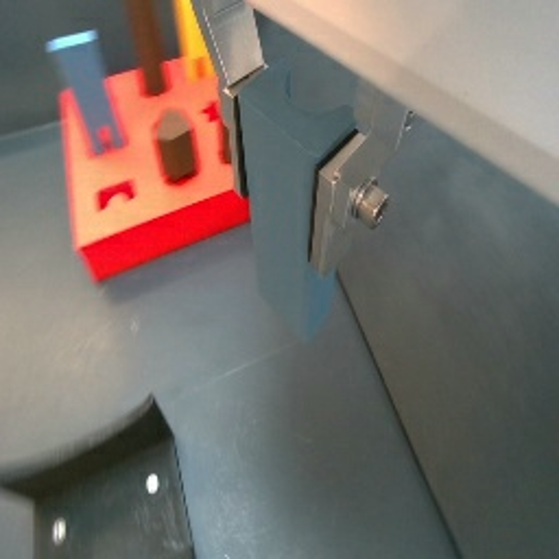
Which is closer to the camera if you compare pixel [442, 317] and pixel [505, 496]?

Pixel [505, 496].

For this image, determine the depth of pixel [236, 287]. I need it in centimetres.

39.6 centimetres.

Ranking pixel [300, 287] and pixel [464, 322] by distance from the camera, which comes out farther?

Pixel [464, 322].

Depth to pixel [280, 250], please. I need it in centimetres.

15.6 centimetres.

